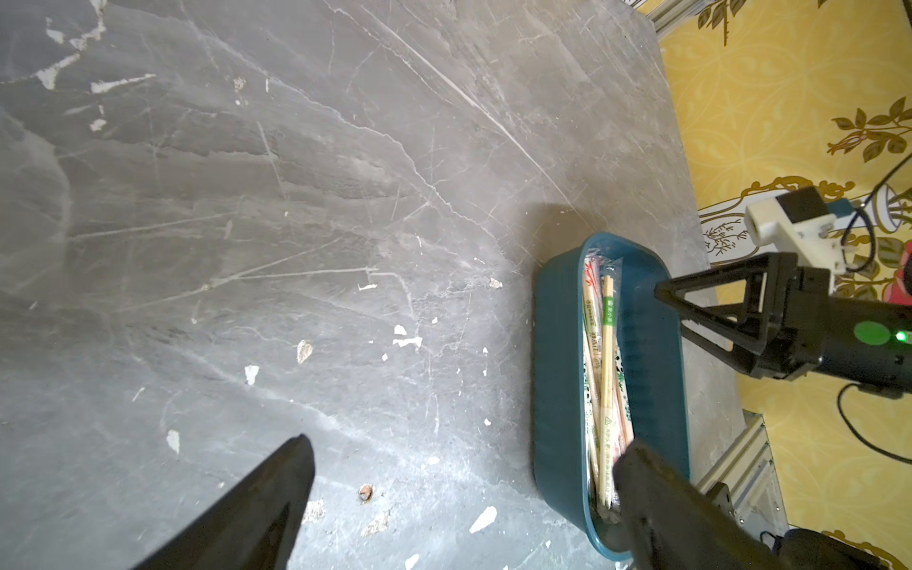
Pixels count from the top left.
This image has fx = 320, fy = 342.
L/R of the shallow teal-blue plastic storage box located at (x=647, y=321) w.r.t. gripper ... right
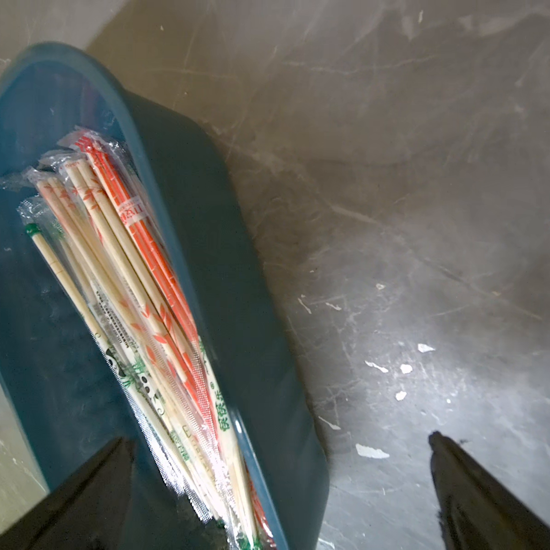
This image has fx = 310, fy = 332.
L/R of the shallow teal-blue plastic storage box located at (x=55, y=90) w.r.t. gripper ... left
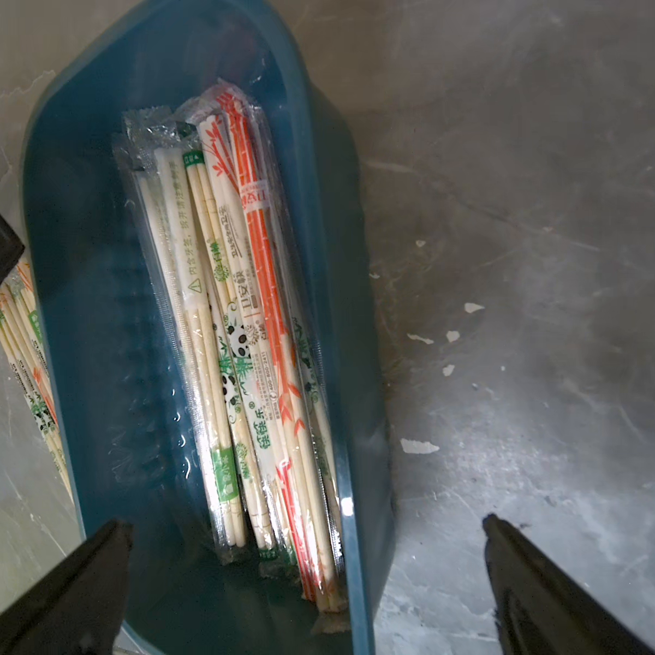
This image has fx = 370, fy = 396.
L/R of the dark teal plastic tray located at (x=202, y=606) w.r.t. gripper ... left
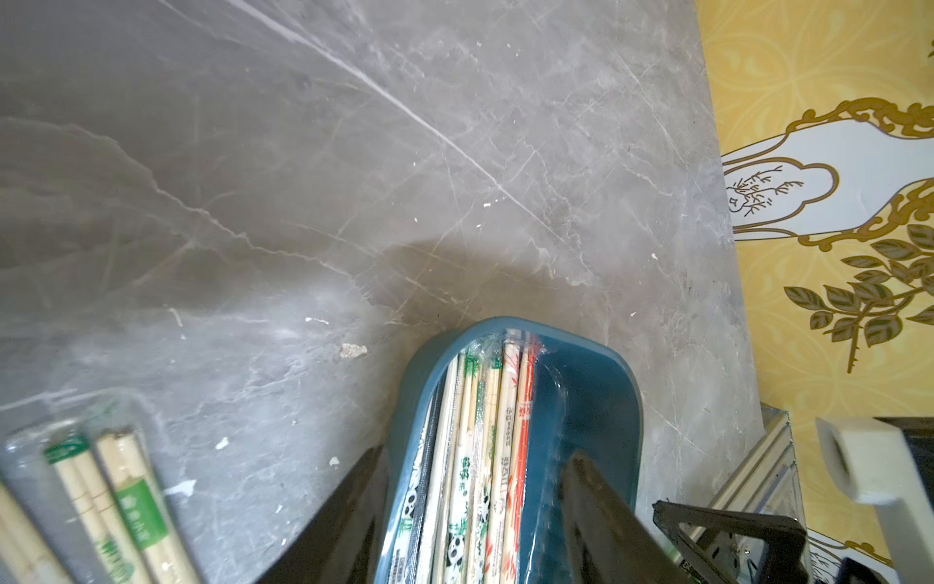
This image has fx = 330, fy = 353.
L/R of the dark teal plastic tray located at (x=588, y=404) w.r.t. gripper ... right
